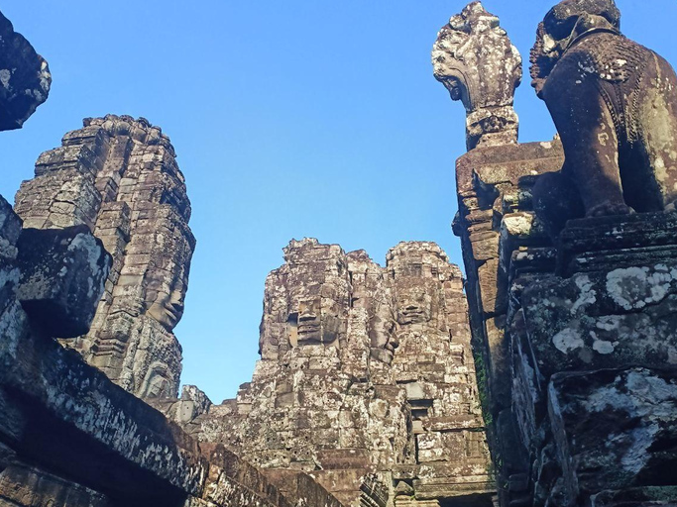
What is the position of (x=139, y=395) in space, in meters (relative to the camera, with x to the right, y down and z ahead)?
(-3.74, 2.67, 11.47)

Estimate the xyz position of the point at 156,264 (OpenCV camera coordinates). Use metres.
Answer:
(-3.87, 0.24, 12.97)

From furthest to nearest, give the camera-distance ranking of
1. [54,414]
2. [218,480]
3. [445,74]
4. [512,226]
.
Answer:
[445,74], [218,480], [512,226], [54,414]

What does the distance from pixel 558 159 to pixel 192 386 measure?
9.22 m

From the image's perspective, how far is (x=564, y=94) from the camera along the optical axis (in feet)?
11.9

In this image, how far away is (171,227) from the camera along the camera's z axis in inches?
547

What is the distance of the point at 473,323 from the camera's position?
560cm

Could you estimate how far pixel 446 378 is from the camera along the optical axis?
14252mm

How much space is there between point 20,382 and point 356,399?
23.4 ft

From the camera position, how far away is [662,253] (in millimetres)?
2648

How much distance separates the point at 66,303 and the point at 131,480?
148cm

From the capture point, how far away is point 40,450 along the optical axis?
338 cm

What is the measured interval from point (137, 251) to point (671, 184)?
11789 millimetres

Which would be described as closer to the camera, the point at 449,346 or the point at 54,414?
the point at 54,414

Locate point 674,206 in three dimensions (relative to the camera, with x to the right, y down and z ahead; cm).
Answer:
(165, -23, 300)

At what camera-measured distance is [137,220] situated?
13910 millimetres

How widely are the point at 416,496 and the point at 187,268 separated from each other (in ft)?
24.5

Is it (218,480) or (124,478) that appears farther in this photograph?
(218,480)

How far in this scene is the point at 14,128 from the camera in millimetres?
3495

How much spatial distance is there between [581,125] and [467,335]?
606 inches

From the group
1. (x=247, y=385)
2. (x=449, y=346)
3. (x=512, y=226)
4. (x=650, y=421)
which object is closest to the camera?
(x=650, y=421)

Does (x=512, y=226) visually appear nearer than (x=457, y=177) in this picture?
Yes

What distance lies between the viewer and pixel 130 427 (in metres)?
3.65
